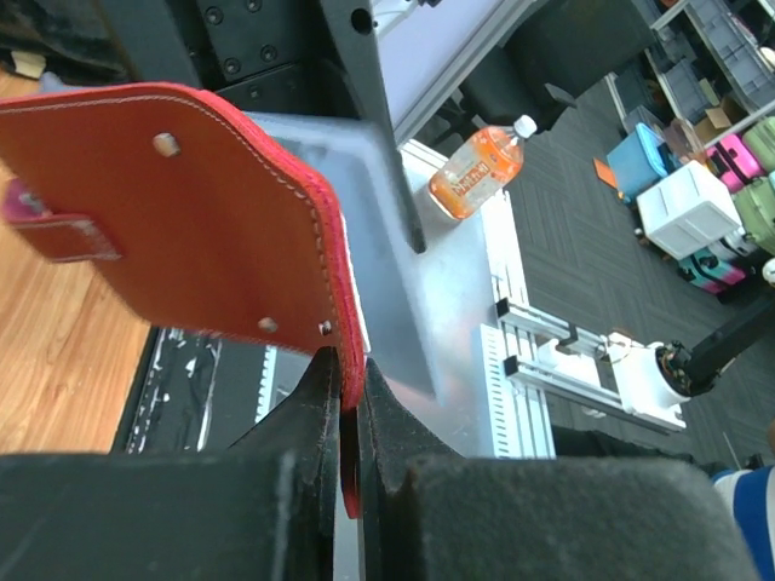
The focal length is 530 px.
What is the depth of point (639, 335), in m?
2.862
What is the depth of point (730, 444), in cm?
283.7
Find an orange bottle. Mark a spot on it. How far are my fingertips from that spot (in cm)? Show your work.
Where the fingertips would meet: pixel (350, 361), depth ≈ 14.9 cm
Orange bottle: pixel (481, 168), depth ≈ 84.1 cm
Forward = object depth - fingertip depth = 84.1 - 14.9 = 69.2 cm
Right of the fingertips ≈ 20.7 cm
Down from the fingertips ≈ -22.3 cm
Distance = √(forward² + right² + down²) = √(69.2² + 20.7² + (-22.3)²) = 75.6 cm
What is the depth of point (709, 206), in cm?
321.8
